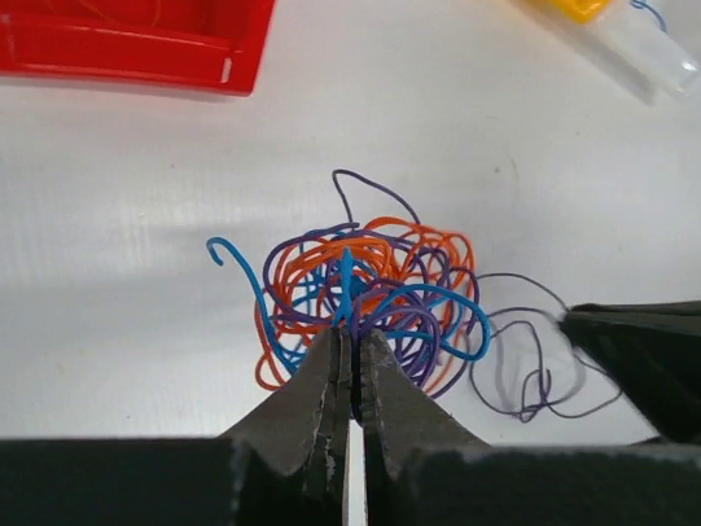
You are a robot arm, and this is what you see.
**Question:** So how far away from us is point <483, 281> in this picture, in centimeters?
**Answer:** about 39.2 centimeters

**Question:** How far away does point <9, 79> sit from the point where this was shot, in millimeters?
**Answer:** about 268 millimeters

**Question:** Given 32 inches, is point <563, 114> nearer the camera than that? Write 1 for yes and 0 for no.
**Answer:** 1

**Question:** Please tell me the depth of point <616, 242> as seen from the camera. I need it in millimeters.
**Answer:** about 448 millimeters

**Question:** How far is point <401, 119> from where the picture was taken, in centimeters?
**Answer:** about 35.9 centimeters

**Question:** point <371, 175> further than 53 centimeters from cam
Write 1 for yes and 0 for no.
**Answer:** 0

